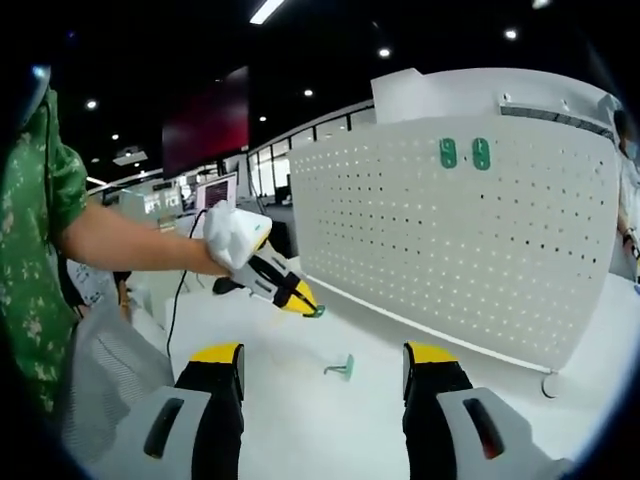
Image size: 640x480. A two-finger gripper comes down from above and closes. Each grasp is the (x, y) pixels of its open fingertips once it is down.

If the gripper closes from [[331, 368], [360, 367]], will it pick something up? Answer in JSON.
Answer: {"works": true}

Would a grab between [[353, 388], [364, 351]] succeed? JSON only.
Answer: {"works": false, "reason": "misses"}

